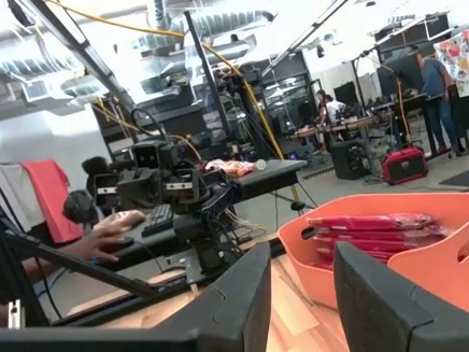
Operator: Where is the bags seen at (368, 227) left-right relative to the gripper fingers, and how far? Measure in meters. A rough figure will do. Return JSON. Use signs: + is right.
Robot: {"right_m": 0.12}
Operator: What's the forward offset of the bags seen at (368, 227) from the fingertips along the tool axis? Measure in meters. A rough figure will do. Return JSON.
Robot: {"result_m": 0.34}
